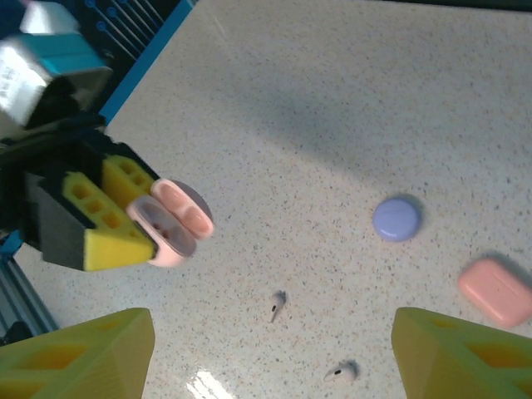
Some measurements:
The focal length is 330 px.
<question>To move the coral case seen at [496, 291] away from the middle of the image, do I slide it left or right?</question>
<answer>right</answer>
<question>To centre the round purple case seen at [396, 218] in a zoomed-in view, which direction should the image itself be dragged, right or left?</question>
<answer>left</answer>
